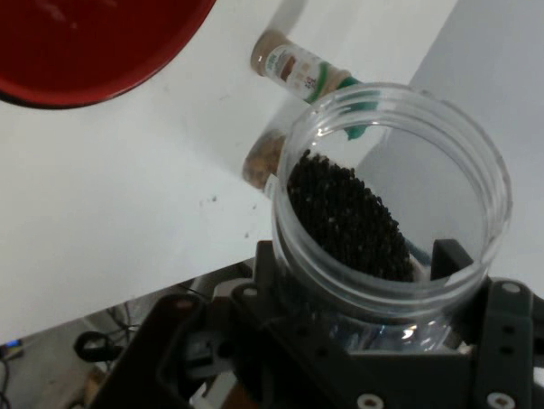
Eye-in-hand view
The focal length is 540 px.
| far object the surface at x=251, y=11 vs the surface at x=518, y=401 | The surface at x=251, y=11 |
| range to the surface at x=199, y=331 | 13.6 centimetres |
| additional distance the surface at x=106, y=291 beyond the surface at x=81, y=237 | 6.9 centimetres |
| the surface at x=11, y=124 z distance from camera | 28.8 centimetres |
| Euclidean distance the surface at x=199, y=331 to the surface at x=518, y=401 | 7.3 centimetres |
